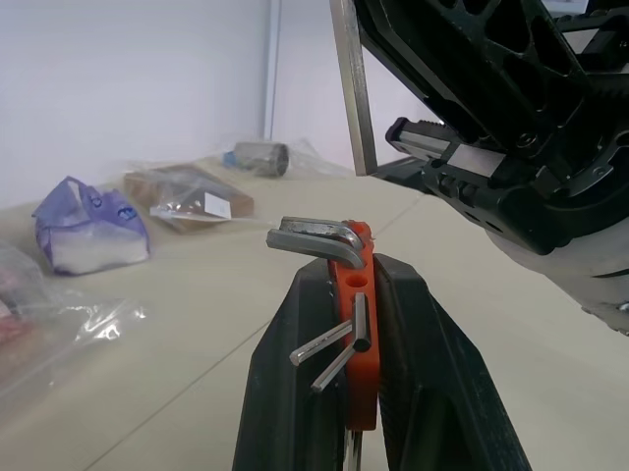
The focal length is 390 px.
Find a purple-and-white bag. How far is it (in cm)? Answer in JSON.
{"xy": [89, 231], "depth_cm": 38.7}
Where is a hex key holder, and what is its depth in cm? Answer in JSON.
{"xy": [365, 391], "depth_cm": 6.6}
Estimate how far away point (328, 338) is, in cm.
6.3
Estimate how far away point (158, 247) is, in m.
0.456
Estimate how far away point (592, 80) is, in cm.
8.5
